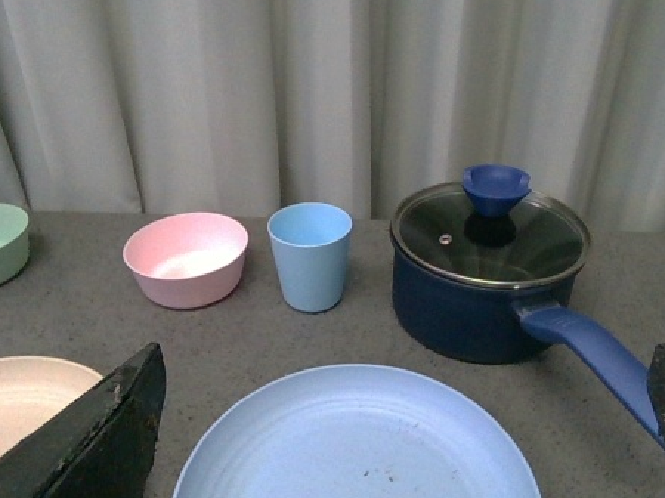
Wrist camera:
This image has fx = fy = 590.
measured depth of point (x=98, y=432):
3.1 inches
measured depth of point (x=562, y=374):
19.4 inches
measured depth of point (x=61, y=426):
3.1 inches
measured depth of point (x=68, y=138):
26.0 inches
